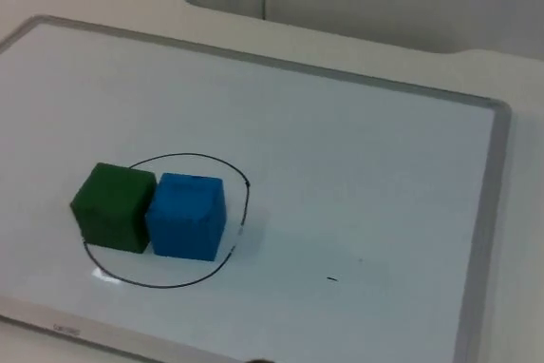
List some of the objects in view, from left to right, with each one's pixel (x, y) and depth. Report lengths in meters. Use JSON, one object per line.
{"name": "green cube", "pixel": [109, 208], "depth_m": 0.452}
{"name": "blue cube", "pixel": [185, 218], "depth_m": 0.445}

